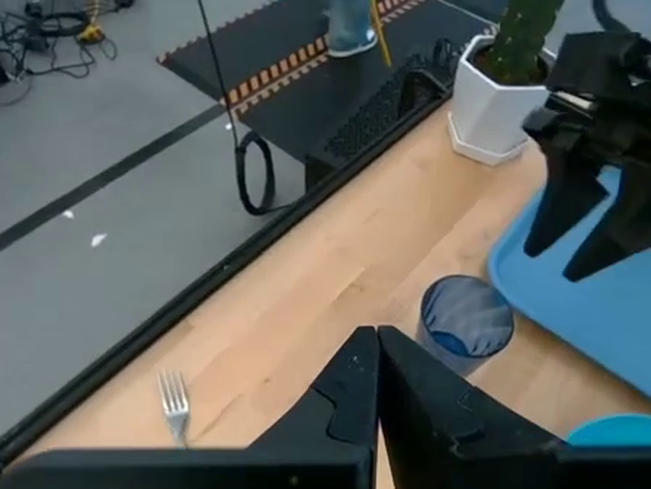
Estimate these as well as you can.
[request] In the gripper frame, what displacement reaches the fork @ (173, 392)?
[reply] 0.188 meters left, then 0.241 meters down, then 0.321 meters forward.
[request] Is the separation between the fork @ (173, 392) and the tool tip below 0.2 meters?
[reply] No.
